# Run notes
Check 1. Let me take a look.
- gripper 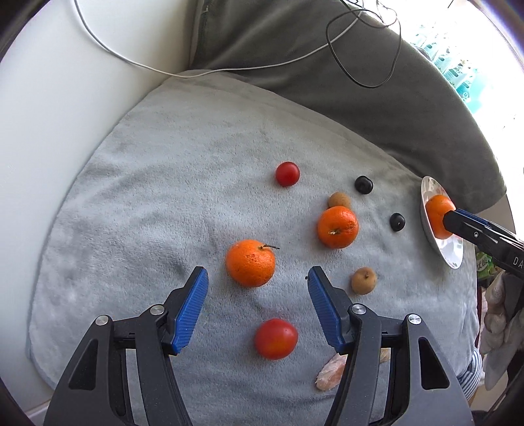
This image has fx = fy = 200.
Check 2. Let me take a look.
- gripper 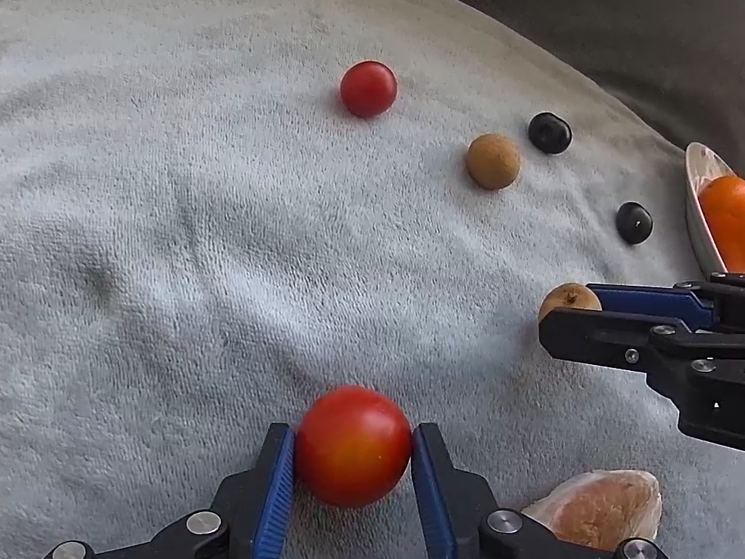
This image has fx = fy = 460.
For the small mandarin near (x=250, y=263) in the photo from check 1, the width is 3.8 cm.
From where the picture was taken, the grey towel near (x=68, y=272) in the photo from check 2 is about 12.4 cm away.
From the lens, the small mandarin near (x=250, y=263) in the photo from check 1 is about 13.9 cm away.
